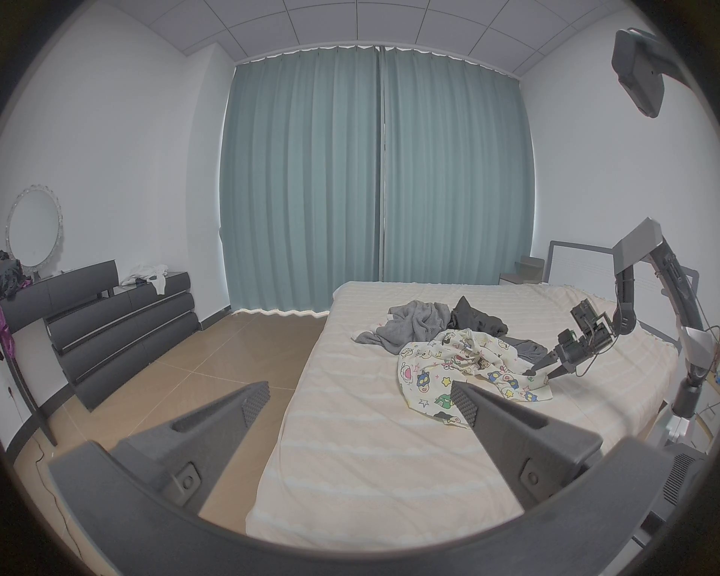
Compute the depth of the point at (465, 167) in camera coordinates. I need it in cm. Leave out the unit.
152.0
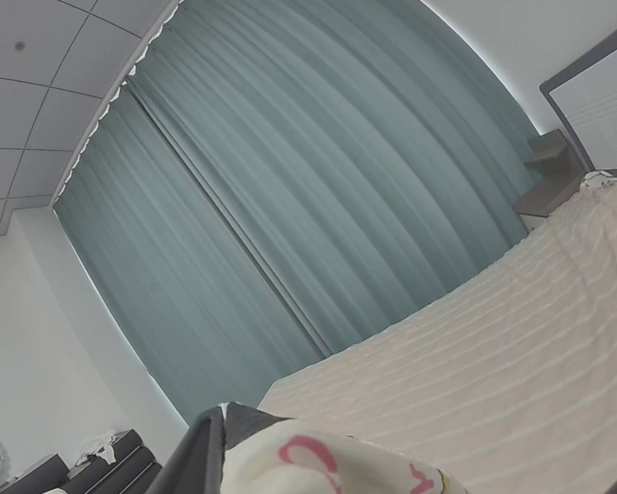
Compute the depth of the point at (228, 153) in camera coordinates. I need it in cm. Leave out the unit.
175.4
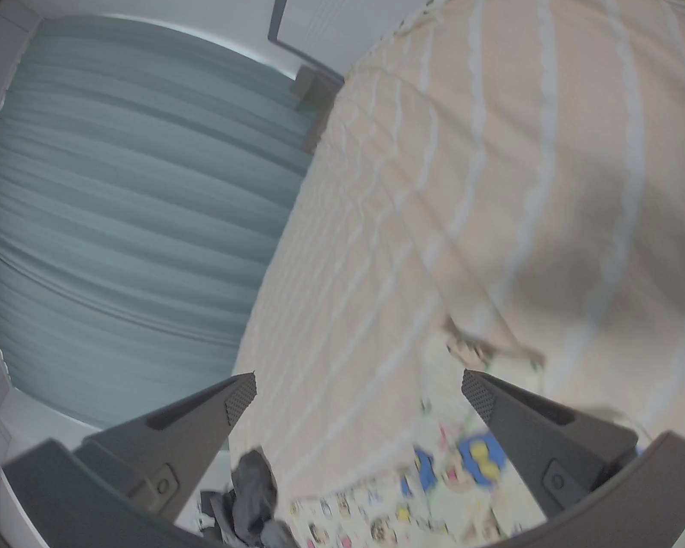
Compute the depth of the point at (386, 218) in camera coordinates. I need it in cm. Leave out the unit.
32.8
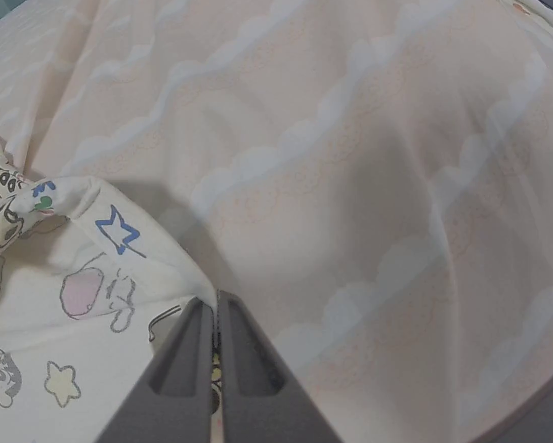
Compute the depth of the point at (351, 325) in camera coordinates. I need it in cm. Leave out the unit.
10.3
